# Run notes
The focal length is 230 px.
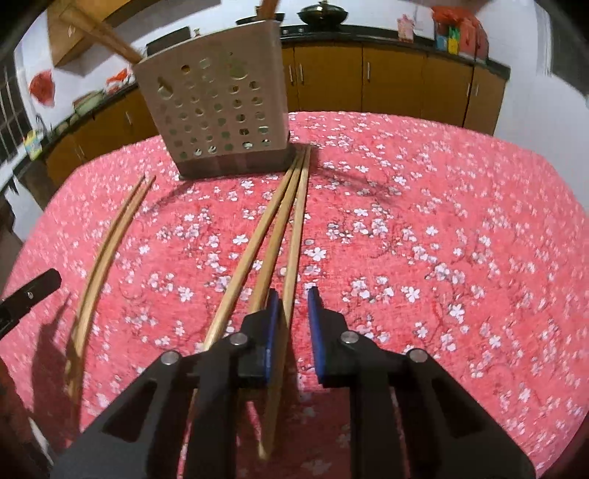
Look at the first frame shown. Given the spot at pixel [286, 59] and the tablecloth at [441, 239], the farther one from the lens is the spot at pixel [286, 59].
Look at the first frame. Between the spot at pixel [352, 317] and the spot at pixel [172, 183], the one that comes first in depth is the spot at pixel [352, 317].
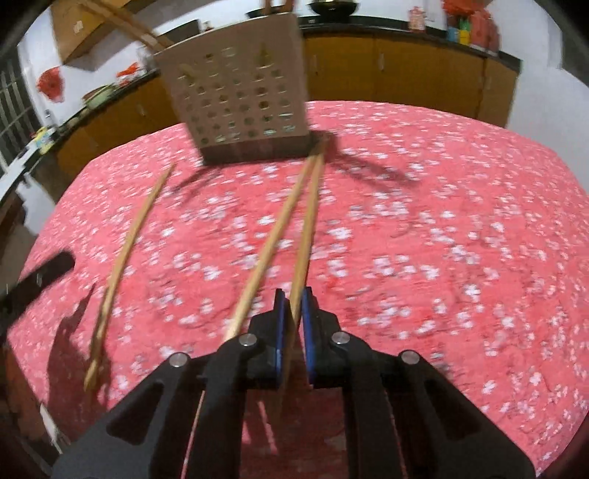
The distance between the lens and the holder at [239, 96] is 0.170 m.
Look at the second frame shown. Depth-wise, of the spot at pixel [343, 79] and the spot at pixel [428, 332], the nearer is the spot at pixel [428, 332].
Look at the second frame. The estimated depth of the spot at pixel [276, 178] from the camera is 0.201 m.
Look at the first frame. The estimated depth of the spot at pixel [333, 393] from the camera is 0.095 m.
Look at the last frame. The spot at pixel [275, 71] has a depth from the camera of 0.149 m.
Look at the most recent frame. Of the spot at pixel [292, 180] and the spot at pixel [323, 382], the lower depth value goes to the spot at pixel [323, 382].
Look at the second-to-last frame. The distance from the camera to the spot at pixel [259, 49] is 0.121 m.
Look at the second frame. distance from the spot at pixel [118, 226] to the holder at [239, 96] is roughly 0.192 m
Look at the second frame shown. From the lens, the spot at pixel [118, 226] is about 0.202 m away.
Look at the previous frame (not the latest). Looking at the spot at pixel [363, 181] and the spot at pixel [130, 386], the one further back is the spot at pixel [363, 181].
